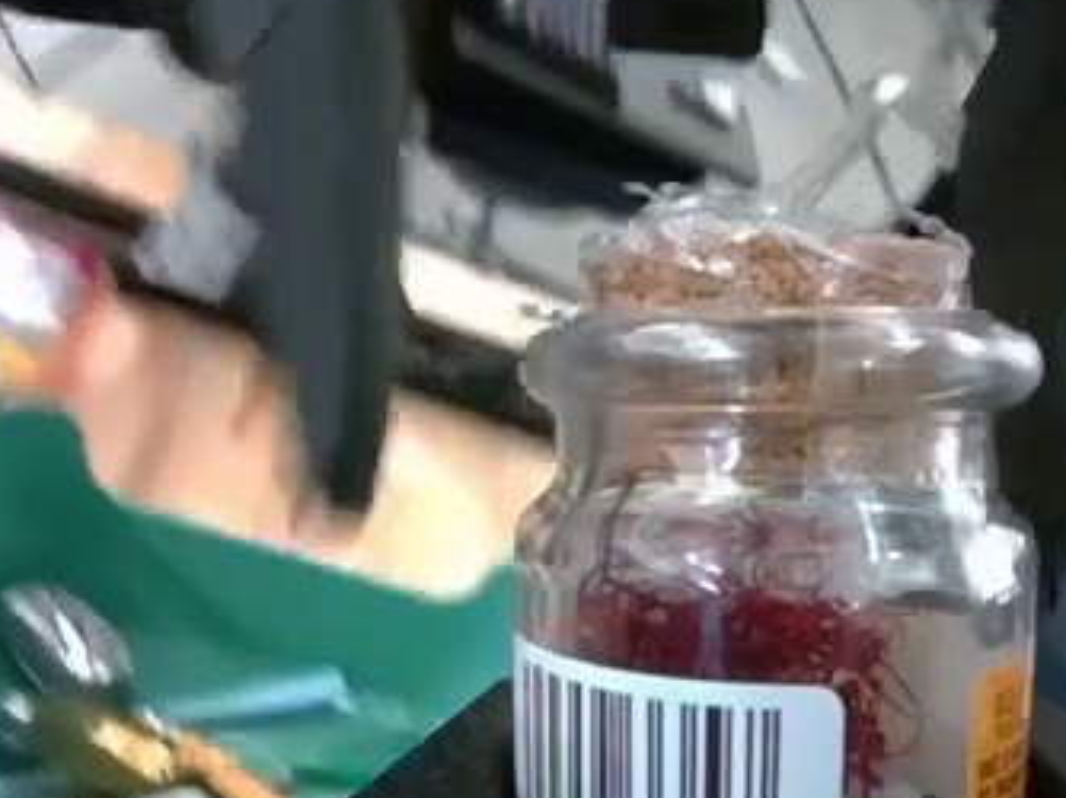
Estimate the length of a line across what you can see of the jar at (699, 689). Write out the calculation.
True span: about 3.8 cm
Endpoints: (515, 686), (1028, 695)
Span in pixels = sqrt((1028 - 515)^2 + (695 - 686)^2) = 513 px
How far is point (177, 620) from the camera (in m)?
0.487
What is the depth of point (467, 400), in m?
0.717
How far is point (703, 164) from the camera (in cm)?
111.2
